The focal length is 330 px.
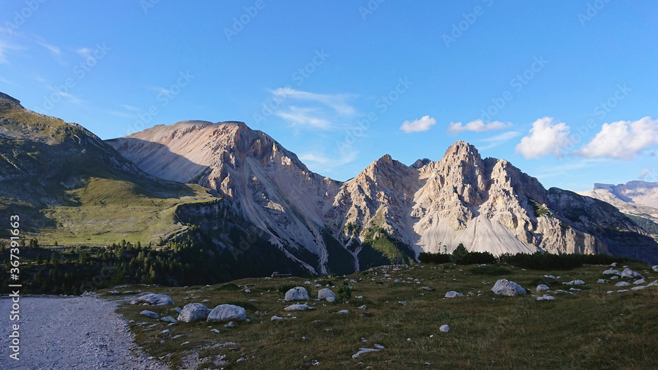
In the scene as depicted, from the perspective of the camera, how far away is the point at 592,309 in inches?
788

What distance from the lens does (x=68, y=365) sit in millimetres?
20094

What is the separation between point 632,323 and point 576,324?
9.57ft

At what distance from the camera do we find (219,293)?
49250 millimetres

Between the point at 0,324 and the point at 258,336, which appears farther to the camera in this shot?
the point at 0,324

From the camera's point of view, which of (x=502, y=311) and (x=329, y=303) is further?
(x=329, y=303)

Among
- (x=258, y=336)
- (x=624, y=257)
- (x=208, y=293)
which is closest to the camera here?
(x=258, y=336)

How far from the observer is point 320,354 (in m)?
17.3

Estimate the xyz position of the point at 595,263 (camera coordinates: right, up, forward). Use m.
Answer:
(50.76, -14.83, 62.66)

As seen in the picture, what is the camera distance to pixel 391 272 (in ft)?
210

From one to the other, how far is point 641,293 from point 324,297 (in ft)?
88.2

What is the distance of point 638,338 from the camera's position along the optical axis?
13.8 m

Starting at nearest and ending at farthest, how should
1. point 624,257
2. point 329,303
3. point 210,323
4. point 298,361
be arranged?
point 298,361
point 210,323
point 329,303
point 624,257

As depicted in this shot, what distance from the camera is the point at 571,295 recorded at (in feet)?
92.3

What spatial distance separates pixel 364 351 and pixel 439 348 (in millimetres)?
3818

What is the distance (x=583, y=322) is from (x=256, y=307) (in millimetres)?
27167

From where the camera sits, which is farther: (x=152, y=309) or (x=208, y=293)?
(x=208, y=293)

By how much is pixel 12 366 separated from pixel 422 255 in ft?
227

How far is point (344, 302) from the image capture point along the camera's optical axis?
33.2 metres

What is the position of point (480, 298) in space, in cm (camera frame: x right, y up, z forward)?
(1416, -1064, 3088)

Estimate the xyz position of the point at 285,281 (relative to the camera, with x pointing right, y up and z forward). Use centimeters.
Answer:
(-840, -1851, 6325)

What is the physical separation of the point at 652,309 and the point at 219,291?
161 feet

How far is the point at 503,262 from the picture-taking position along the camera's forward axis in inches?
2569
